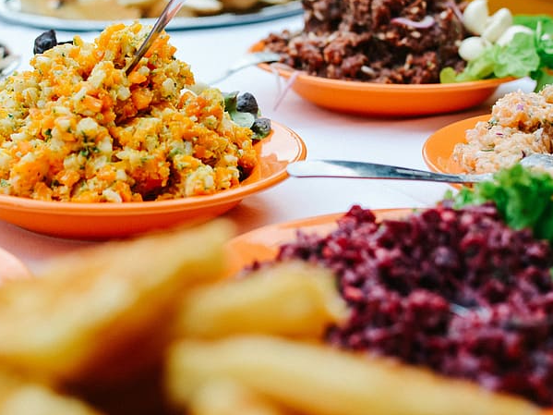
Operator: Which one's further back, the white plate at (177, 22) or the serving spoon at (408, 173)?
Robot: The white plate.
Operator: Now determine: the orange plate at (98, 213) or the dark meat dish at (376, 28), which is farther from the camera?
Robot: The dark meat dish.
